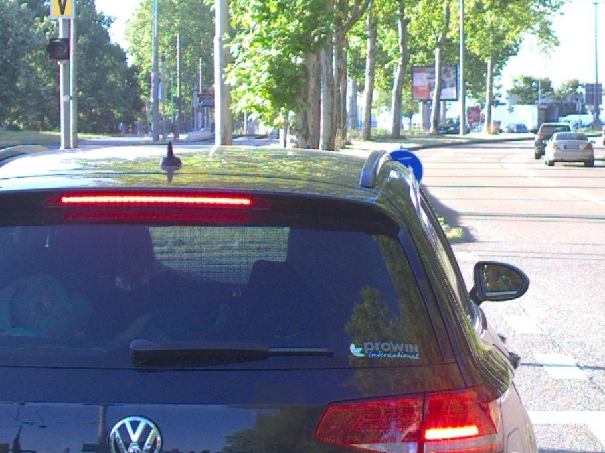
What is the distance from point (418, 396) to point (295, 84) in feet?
118

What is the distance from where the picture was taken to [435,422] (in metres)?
4.85

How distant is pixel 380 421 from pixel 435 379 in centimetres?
18

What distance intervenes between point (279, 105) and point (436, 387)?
118 feet

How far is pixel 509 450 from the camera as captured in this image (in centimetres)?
505

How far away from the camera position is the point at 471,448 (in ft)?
16.2

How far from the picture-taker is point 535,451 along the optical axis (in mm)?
5290

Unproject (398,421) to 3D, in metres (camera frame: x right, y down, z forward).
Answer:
(0.20, 0.41, 4.79)

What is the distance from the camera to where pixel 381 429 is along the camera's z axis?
4772 millimetres

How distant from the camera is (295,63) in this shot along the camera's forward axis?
40.7 m

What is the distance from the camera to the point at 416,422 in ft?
15.8

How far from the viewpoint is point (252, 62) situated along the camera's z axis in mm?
40872

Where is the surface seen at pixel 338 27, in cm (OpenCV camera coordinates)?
(64, -354, 4063)

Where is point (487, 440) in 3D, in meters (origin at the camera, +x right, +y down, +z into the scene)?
(0.40, 0.46, 4.92)

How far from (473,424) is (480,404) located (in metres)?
0.21

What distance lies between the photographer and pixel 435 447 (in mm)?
4904
